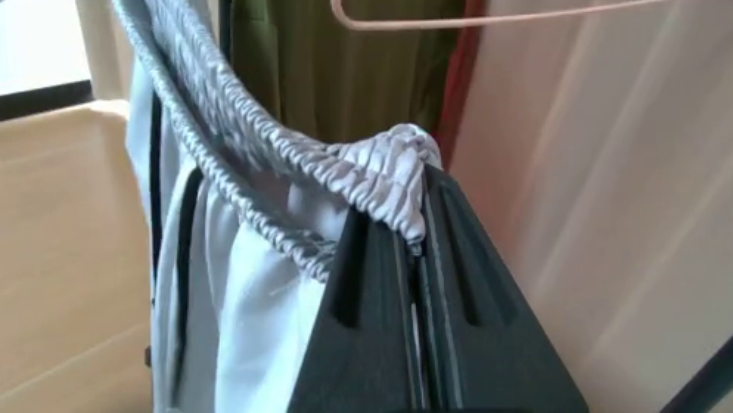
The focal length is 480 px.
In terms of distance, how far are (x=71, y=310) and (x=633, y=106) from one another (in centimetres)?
114.5

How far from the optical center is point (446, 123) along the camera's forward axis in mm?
682

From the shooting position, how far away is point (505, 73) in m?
0.575

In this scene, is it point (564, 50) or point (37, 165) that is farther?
point (37, 165)

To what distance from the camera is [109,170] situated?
1.423 metres

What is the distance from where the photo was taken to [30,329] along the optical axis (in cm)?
101.2

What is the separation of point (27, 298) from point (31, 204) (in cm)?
34.7

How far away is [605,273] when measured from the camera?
0.594 metres

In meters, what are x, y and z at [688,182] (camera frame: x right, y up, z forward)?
(0.334, 0.025, 0.482)

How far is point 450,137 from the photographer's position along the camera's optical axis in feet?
2.235

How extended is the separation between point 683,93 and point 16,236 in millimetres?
1426

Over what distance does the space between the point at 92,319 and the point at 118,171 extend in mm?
541

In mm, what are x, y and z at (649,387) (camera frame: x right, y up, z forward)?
(375, -239, 619)

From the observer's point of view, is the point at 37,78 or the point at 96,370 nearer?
the point at 96,370

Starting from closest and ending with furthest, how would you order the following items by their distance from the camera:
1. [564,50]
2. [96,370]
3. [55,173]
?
1. [564,50]
2. [96,370]
3. [55,173]

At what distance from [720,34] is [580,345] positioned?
434 millimetres

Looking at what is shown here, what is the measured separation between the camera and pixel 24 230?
121.9cm

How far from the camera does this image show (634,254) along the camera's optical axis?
556 mm

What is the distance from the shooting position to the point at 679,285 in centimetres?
53.5

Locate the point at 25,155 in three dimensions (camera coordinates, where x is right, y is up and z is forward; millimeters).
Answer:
(-1044, 156, 1442)

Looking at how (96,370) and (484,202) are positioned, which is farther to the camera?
(96,370)

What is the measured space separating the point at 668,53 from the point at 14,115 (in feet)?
6.085

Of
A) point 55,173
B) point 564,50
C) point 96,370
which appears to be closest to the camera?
point 564,50
